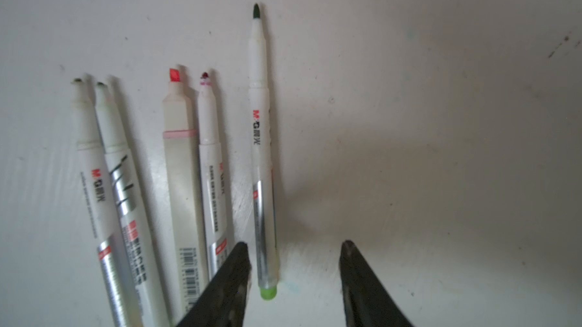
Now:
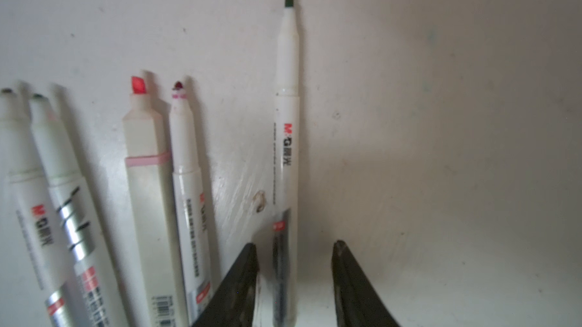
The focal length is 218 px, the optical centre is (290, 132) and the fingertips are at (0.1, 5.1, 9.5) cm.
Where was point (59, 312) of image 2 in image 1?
[107, 258]
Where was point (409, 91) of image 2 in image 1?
[392, 80]
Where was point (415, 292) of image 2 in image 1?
[405, 259]
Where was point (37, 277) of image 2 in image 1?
[93, 226]
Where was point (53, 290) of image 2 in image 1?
[103, 239]
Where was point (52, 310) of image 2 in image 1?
[102, 256]
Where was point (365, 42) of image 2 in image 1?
[352, 40]
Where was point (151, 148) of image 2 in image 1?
[183, 124]
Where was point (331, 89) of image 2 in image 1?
[326, 79]
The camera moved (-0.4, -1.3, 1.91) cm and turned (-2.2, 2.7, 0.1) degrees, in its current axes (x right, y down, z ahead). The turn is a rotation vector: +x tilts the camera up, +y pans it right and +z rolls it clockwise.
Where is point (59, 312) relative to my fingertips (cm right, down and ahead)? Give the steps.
Same point in image 1: (107, 258)
Lens distortion: small
Corrected for the turn = (107, 258) rotated by (2.2, -2.7, -0.1) degrees = (93, 252)
Disparity in y = 252 - 312 = -60 px
Pixels from centre = 252 - 132 = 120 px
Depth = (focal length · move down - pixels from centre · move ahead) / disparity = (218 · (-1.3) - 120 · 1.91) / (-60) = (-283.4 - 229.2) / (-60) = -512.6 / (-60) = 8.5 cm
Right of the camera ≈ -9.1 cm
Down from the camera ≈ 6.6 cm
From the fingertips = (right, down, depth) - fingertips = (-9.1, 6.6, 8.5) - (0.1, 5.1, 9.5) = (-9.2, 1.5, -1.0) cm
Would closing now pinch that exact spot? no
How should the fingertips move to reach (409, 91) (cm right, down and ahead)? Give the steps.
Same point in image 1: (392, 80)
Lens distortion: small
Corrected for the turn = (392, 80) rotated by (2.2, -2.7, -0.1) degrees = (381, 72)
Disparity in x = 381 - 409 = -28 px
Pixels from centre = 381 - 290 = 91 px
Depth = (focal length · move right - pixels from centre · move ahead) / disparity = (218 · (-0.4) - 91 · 1.91) / (-28) = (-87.2 - 173.81) / (-28) = -261.01 / (-28) = 9.3 cm
Right of the camera ≈ 5.1 cm
Down from the camera ≈ -1.6 cm
From the fingertips = (right, down, depth) - fingertips = (5.1, -1.6, 9.3) - (0.1, 5.1, 9.5) = (5.0, -6.7, -0.2) cm
Would closing now pinch that exact spot? no
